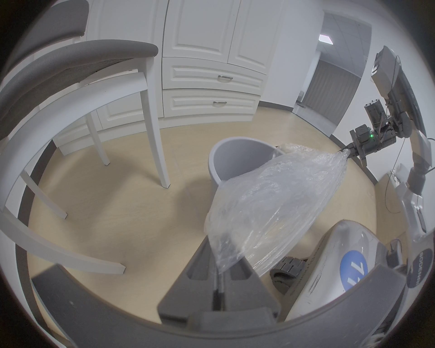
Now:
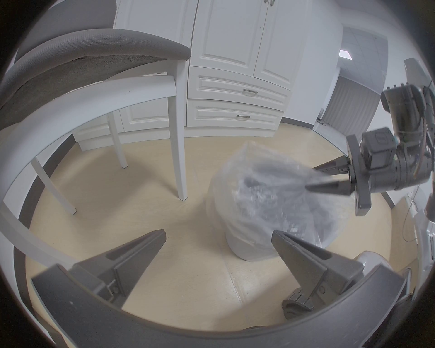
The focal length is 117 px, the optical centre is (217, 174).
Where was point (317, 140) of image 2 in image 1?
[296, 122]
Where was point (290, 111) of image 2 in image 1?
[267, 95]
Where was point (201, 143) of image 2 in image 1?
[180, 132]
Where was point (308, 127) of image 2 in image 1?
[288, 110]
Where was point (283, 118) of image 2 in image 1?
[260, 102]
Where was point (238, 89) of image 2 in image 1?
[213, 76]
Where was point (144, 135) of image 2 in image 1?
[123, 131]
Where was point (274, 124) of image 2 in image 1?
[252, 108]
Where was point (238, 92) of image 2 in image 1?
[213, 79]
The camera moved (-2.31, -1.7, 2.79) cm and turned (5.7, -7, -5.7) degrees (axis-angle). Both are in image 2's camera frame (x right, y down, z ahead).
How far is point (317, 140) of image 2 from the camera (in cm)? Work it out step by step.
In image 1: (296, 122)
Lens distortion: too large to triangulate
Depth by eye: about 139.7 cm
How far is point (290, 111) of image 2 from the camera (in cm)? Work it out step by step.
In image 1: (267, 95)
Lens distortion: too large to triangulate
Depth by eye: about 149.0 cm
